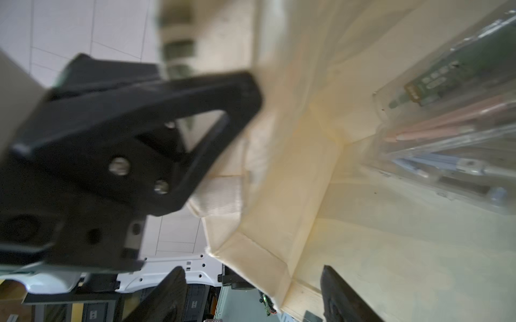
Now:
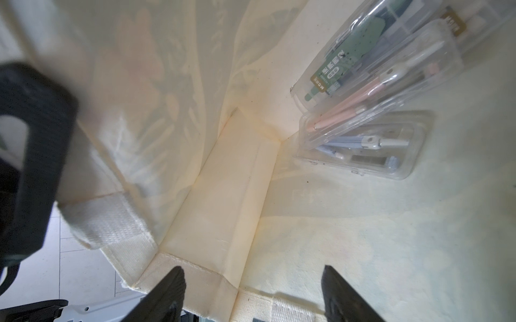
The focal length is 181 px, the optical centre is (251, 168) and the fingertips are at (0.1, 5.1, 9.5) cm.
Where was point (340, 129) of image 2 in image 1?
[433, 146]
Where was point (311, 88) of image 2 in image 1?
[400, 96]
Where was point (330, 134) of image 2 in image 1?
[418, 149]
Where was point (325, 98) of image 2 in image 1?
[416, 109]
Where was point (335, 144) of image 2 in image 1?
[419, 160]
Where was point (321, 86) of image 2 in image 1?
[415, 95]
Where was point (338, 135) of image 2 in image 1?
[428, 151]
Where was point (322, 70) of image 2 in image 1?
[422, 79]
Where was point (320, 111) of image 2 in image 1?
[407, 122]
